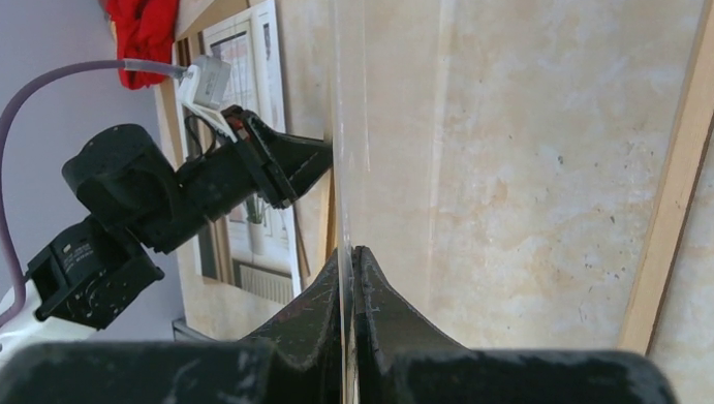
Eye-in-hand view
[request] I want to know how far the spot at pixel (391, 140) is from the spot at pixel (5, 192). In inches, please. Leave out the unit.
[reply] 26.1
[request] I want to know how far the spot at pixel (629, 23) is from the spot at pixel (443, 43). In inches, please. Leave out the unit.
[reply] 5.8
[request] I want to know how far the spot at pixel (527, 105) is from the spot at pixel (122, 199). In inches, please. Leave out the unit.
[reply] 13.0
